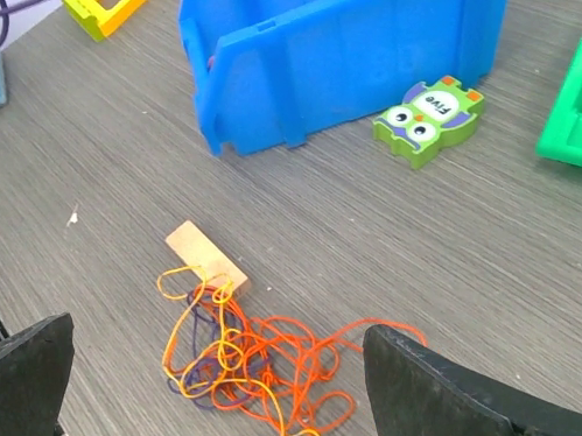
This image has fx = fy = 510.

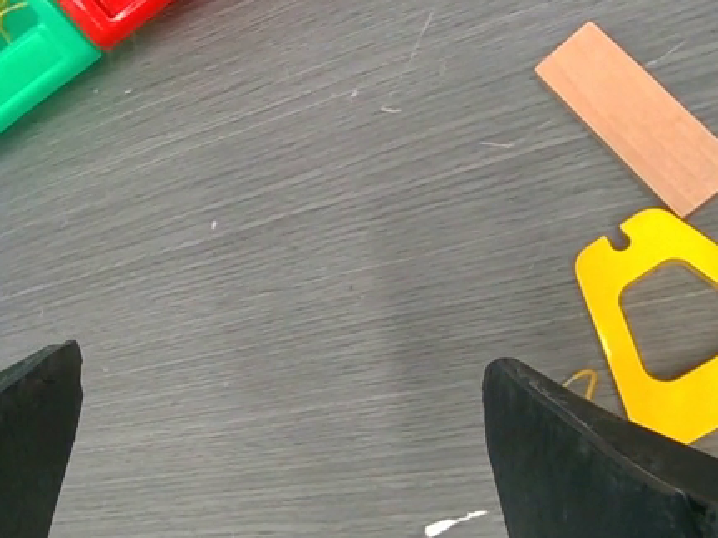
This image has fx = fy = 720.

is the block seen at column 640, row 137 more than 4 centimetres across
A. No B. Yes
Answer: A.
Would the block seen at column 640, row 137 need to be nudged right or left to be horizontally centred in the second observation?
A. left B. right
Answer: A.
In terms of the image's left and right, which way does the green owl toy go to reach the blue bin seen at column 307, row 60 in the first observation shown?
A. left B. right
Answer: A.
